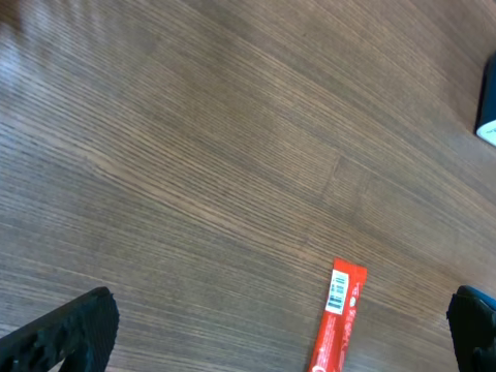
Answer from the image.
Input: Is the tool tip left of the red packet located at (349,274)? Write 1 for yes and 0 for no.
Output: 1
Input: Along the tool's pointing axis, how far past the tip is the red packet?
Output: 15.2 cm
